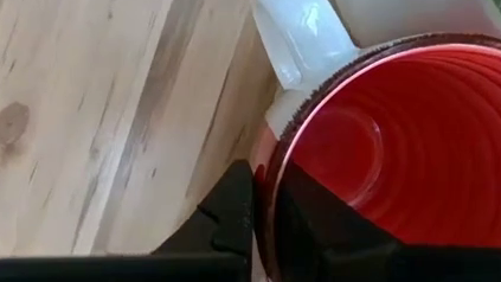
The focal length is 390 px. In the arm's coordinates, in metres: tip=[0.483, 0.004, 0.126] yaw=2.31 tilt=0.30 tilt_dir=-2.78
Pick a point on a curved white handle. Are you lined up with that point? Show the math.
Curved white handle: at (308, 44)
Spot straight below the gripper: (219, 124)
Gap right in the image ≈ 0.011 m
Gap up in the image ≈ 0.037 m
Image right, in the arm's axes = (cos(yaw), sin(yaw)) = (cos(2.31), sin(2.31)) = (-0.674, 0.739)
Image up, in the arm's axes = (-sin(yaw), cos(yaw)) = (-0.739, -0.674)
Move = gap right × image right + gap up × image up = 0.011 × (-0.674, 0.739) + 0.037 × (-0.739, -0.674) = (-0.035, -0.017) m
New position = tip + move = (0.483, 0.004) + (-0.035, -0.017) = (0.448, -0.013) m
Length of the move = √((-0.035)² + (-0.017)²) = 0.039 m
Lined up (within 0.02 m)? 0.039 ≥ 0.02, so no
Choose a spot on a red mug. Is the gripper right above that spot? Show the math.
Red mug: at (437, 126)
Spot straight below the gripper: (219, 124)
Gap right in the image ≈ 0.064 m
Gap up in the image ≈ 0.012 m
Image right, in the arm's axes = (cos(yaw), sin(yaw)) = (cos(2.31), sin(2.31)) = (-0.674, 0.739)
Image up, in the arm's axes = (-sin(yaw), cos(yaw)) = (-0.739, -0.674)
Move = gap right × image right + gap up × image up = 0.064 × (-0.674, 0.739) + 0.012 × (-0.739, -0.674) = (-0.052, 0.039) m
New position = tip + move = (0.483, 0.004) + (-0.052, 0.039) = (0.431, 0.043) m
Length of the move = √((-0.052)² + 0.039²) = 0.065 m
Lined up (within 0.02 m)? 0.065 ≥ 0.02, so no
